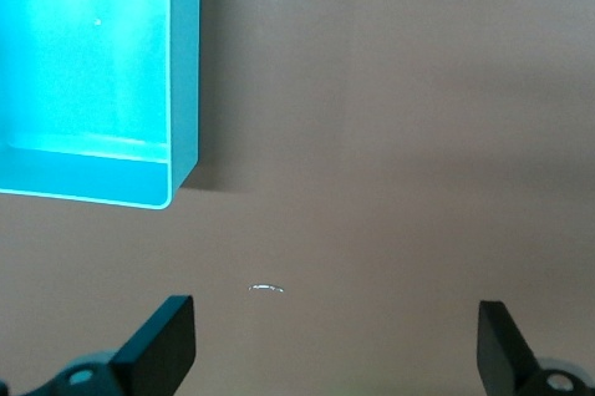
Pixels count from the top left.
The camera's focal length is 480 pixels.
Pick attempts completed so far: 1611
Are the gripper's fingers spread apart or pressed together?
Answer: The gripper's fingers are spread apart.
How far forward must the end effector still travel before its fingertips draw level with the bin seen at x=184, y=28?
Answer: 315 mm more.
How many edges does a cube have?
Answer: 12 edges
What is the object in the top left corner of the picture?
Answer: A blue plastic bin
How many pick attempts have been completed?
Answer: 1611 pick attempts
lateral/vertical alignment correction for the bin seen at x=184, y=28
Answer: Just 167 mm left and 148 mm up.
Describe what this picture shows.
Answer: A bright blue open container sits at the top left of a plain brownish-grey surface, with a small shiny mark near the middle and two black gripper fingers at the bottom.
